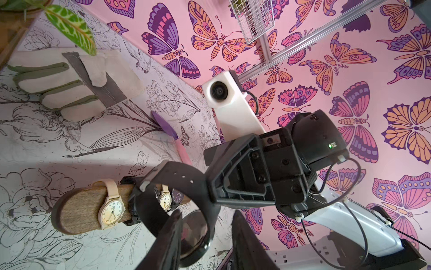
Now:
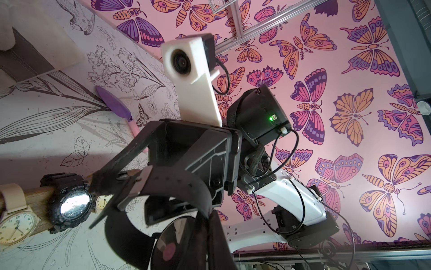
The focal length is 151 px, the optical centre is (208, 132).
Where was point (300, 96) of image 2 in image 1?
[340, 111]
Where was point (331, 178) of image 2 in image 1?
[397, 203]
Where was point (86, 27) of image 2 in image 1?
[145, 67]
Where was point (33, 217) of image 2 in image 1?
[122, 206]
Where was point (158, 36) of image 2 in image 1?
[195, 69]
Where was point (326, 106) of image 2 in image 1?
[374, 120]
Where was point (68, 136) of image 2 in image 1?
[134, 150]
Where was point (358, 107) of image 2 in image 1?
[418, 118]
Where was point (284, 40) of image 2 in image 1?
[314, 59]
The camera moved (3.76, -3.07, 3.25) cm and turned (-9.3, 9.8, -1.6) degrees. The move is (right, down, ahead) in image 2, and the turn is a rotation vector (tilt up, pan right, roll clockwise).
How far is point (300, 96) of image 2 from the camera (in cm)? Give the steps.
Match in image 1: (340, 111)
Lens distortion: small
Without the rotation = (340, 111) rotated by (9.3, -9.8, 1.6) degrees = (304, 92)
Shift in x = 304 - 300 = 4 px, too small to triangulate
Depth ~ 71.3 cm
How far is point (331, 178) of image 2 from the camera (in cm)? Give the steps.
Match in image 1: (397, 203)
Lens distortion: small, but non-square pixels can throw off triangulation
Depth ~ 67.1 cm
